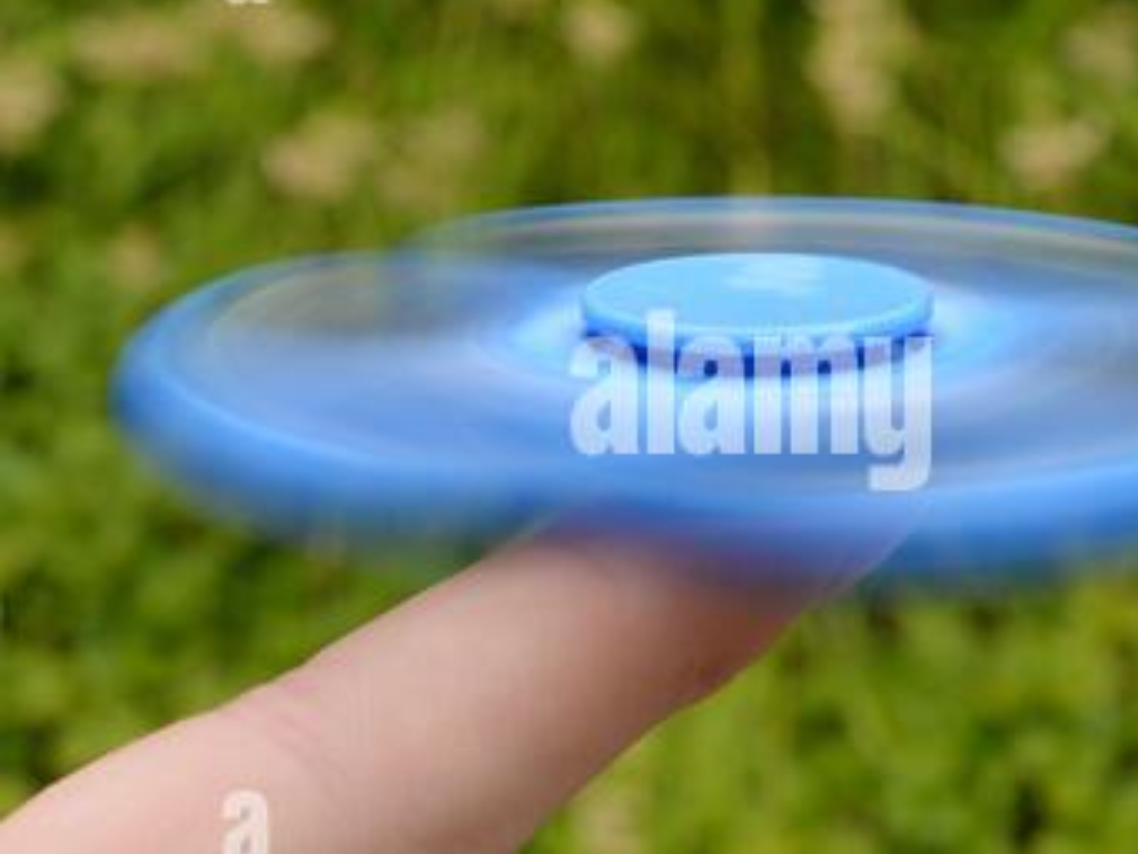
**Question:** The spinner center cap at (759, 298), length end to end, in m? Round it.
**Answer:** 0.02 m

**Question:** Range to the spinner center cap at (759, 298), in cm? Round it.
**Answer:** 21 cm

